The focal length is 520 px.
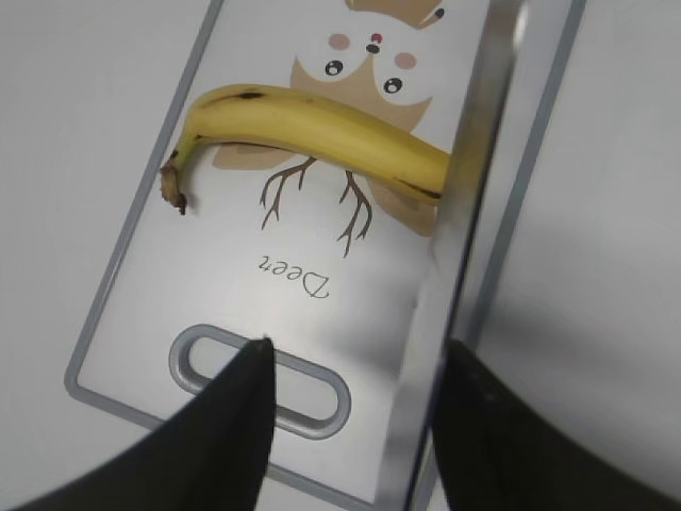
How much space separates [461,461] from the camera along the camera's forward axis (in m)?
0.095

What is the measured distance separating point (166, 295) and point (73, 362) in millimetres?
69

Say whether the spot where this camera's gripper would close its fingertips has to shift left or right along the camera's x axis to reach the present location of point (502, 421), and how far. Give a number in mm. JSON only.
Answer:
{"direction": "right", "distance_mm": 23}

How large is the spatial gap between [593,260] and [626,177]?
0.173 ft

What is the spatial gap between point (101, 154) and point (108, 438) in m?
0.177

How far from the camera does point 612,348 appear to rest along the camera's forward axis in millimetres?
301

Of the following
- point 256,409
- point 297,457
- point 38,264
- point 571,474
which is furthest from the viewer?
point 38,264

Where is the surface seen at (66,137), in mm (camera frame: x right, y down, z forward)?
(-180, -65, 343)

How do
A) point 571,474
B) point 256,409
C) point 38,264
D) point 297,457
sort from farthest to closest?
point 38,264 > point 297,457 > point 256,409 > point 571,474

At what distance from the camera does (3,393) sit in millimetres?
331

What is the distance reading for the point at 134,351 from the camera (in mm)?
321

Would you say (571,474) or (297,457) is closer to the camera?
(571,474)

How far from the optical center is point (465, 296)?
30.6 cm

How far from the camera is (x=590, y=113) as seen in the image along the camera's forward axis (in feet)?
1.029

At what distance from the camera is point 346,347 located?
1.016 ft

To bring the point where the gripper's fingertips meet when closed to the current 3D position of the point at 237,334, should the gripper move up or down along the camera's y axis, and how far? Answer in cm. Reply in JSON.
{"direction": "down", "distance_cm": 2.6}

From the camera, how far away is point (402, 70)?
1.061 feet

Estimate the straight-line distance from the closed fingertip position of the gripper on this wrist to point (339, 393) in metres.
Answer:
0.195

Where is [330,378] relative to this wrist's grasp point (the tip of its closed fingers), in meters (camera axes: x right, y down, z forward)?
(-0.010, 0.050, 0.188)

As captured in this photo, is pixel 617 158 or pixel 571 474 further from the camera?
pixel 617 158

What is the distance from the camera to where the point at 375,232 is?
0.314 m

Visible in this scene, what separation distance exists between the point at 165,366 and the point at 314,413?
0.095 metres

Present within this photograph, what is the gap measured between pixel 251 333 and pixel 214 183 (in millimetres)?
96

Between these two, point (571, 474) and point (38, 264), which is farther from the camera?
point (38, 264)

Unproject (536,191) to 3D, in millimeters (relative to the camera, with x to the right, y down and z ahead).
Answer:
(115, -28, 312)

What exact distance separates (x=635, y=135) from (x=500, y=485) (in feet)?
0.973

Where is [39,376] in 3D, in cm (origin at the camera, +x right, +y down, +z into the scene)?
(-19.0, 8.6, 32.9)
